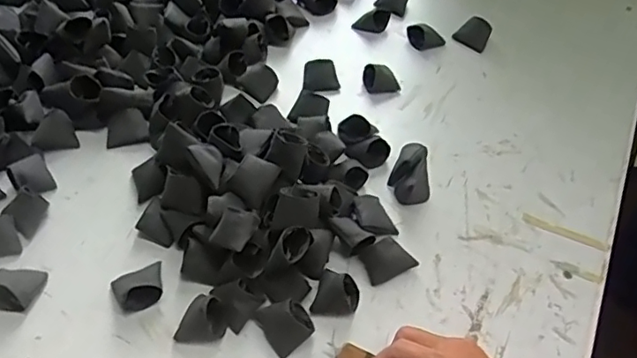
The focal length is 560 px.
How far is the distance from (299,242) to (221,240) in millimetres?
66

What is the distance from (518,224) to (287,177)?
0.226 meters

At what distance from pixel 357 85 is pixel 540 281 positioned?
0.965ft

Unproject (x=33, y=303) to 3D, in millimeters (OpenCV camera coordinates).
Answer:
(-241, 106, 478)

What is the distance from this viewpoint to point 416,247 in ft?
1.705

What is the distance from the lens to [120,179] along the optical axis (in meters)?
0.566

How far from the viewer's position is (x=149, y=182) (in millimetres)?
540

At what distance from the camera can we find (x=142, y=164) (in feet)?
1.852

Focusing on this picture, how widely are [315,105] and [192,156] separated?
0.175 m

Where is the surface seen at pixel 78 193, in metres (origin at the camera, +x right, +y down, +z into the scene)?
(-0.237, 0.014, 0.558)

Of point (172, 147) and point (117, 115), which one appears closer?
point (172, 147)

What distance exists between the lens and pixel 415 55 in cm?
69.4

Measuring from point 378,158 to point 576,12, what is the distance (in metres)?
0.509

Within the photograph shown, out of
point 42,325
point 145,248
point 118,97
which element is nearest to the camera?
point 42,325

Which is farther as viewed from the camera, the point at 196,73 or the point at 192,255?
the point at 196,73

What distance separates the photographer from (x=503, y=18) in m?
0.943

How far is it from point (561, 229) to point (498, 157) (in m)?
0.101

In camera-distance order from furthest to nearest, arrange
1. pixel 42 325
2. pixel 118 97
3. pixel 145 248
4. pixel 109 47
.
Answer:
pixel 109 47
pixel 118 97
pixel 145 248
pixel 42 325

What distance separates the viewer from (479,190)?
0.563 meters

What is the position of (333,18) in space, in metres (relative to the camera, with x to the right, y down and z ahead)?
(0.019, -0.212, 0.746)

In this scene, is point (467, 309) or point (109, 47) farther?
point (109, 47)

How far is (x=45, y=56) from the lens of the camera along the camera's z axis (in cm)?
62.3

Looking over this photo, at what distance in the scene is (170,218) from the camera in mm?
516
